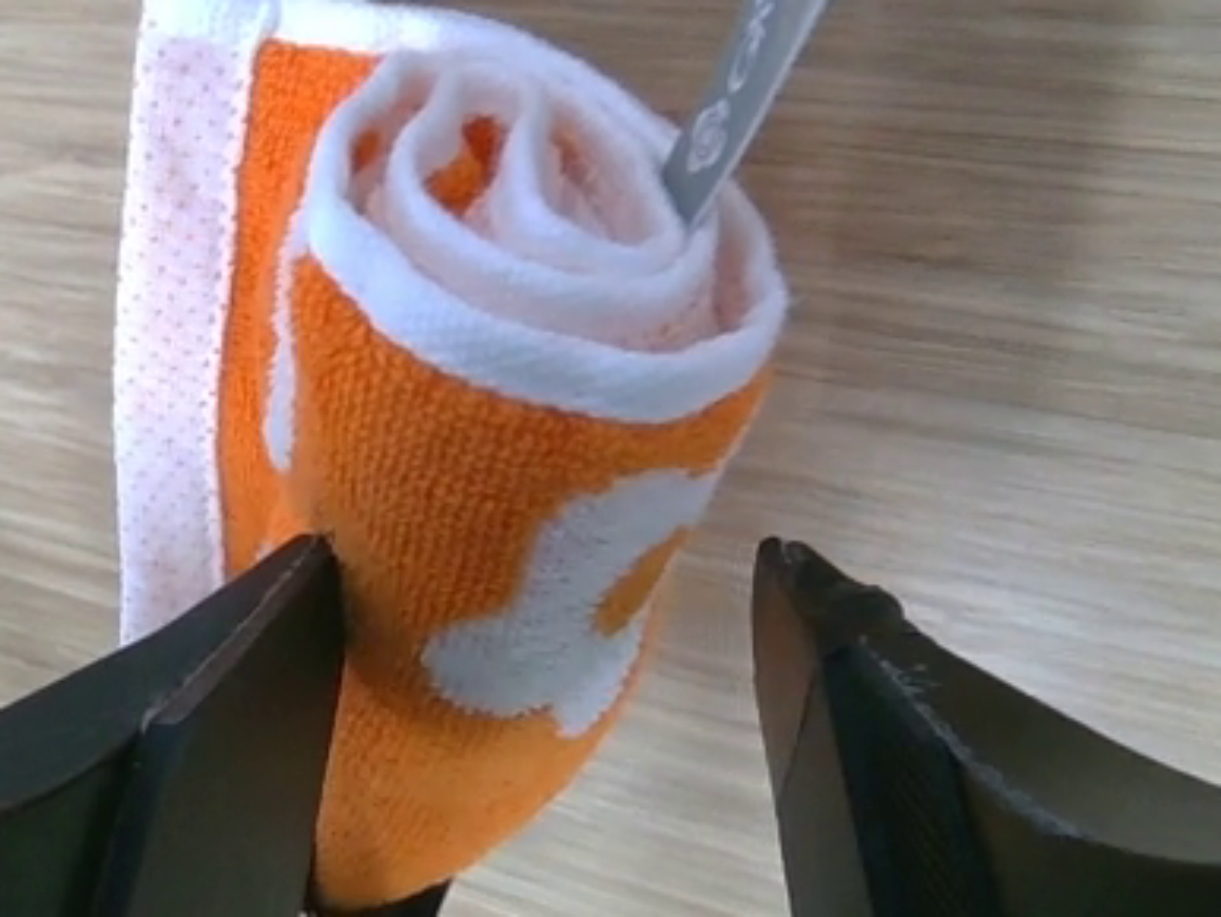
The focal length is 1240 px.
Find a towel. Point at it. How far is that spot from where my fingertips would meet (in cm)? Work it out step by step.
Where the fingertips would meet: pixel (544, 566), depth ≈ 14.9 cm
Towel: pixel (431, 336), depth ≈ 10.8 cm
Ahead = object depth − fingertip depth = 10.8 − 14.9 = -4.1 cm
Right of the fingertips ≈ -0.9 cm
Down from the fingertips ≈ -2.5 cm
Straight-line distance = √(ahead² + right² + down²) = √((-4.1)² + (-0.9)² + (-2.5)²) = 4.9 cm
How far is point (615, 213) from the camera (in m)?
0.119
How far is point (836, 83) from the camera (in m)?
0.144
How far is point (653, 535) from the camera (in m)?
0.122
